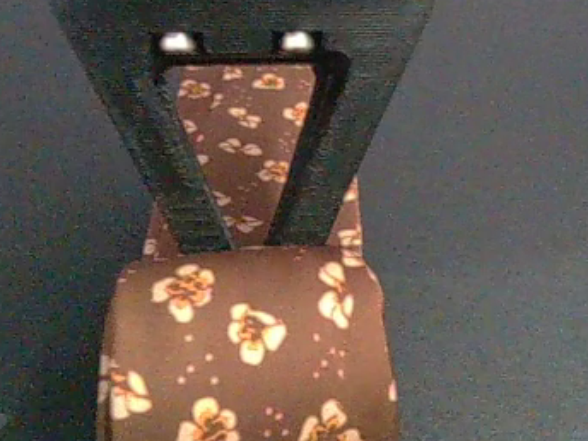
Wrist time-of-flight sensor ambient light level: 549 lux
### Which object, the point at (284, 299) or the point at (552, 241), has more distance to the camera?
The point at (552, 241)

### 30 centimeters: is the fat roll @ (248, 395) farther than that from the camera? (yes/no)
No

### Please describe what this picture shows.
The picture shows a dark gripper above a curved piece of brown material with a pale floral pattern, set against a plain dark grey-blue surface.

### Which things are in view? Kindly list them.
Brown floral material, dark gripper, grey-blue surface

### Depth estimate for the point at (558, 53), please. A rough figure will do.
27 centimeters

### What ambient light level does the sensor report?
The sensor reports an ambient light level of 549 lux.

